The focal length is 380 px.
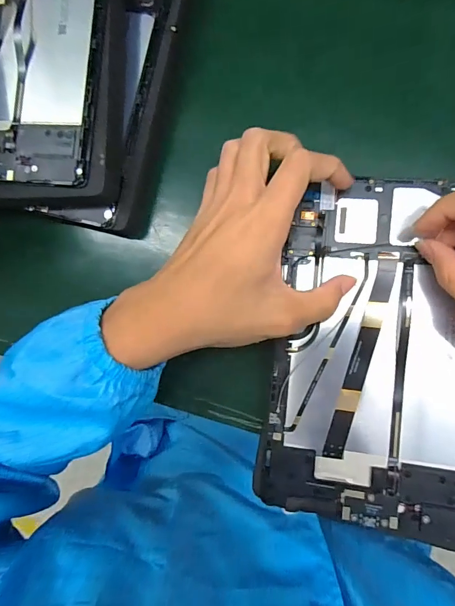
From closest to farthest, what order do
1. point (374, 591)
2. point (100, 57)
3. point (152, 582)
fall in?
point (152, 582)
point (374, 591)
point (100, 57)

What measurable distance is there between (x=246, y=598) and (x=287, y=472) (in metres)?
0.08

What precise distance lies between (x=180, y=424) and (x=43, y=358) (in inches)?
10.53

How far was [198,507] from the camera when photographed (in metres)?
0.33

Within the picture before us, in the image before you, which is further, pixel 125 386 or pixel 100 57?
pixel 100 57

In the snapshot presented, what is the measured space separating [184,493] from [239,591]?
0.11 m

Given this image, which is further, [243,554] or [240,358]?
[240,358]

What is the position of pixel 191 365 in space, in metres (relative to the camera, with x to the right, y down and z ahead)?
(-0.028, 0.052, 0.324)

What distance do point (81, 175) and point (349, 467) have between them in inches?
11.21

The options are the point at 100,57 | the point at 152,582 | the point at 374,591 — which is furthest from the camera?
the point at 100,57

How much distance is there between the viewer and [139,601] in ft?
0.73

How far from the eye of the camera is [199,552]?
0.890 ft

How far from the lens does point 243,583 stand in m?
0.25

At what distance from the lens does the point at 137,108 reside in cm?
30.5

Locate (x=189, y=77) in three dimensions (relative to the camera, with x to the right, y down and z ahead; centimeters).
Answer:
(-3.0, -18.7, 31.5)

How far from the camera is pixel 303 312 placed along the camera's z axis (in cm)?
24.7

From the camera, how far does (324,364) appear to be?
0.899 ft

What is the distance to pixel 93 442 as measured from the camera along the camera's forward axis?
0.25 metres

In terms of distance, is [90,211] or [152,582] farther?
[90,211]

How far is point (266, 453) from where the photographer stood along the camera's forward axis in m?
0.28

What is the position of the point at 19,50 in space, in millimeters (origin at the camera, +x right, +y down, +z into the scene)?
(-157, -193, 296)

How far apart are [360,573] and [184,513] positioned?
13.6 cm

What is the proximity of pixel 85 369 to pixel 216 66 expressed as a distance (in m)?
0.26
